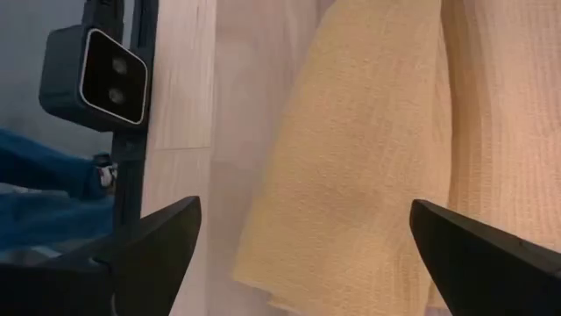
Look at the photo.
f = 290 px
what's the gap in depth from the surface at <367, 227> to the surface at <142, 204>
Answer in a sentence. From the viewpoint, the surface at <142, 204> is farther than the surface at <367, 227> by approximately 5.1 cm.
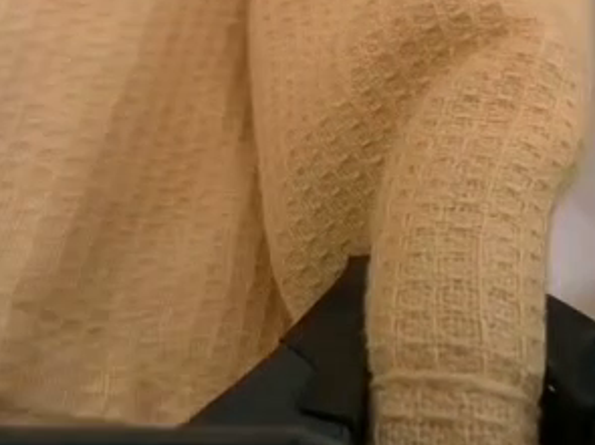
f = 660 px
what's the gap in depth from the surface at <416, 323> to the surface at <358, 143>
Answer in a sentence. From the viewpoint, the surface at <358, 143> is farther than the surface at <416, 323> by approximately 3.0 cm.
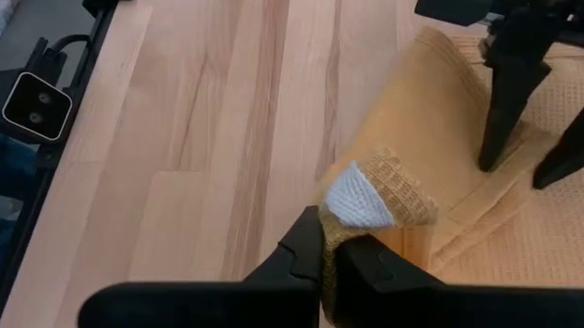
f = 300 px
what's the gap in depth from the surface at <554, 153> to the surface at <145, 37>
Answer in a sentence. From the viewpoint, the surface at <145, 37> is farther than the surface at <554, 153> by approximately 11.3 cm.
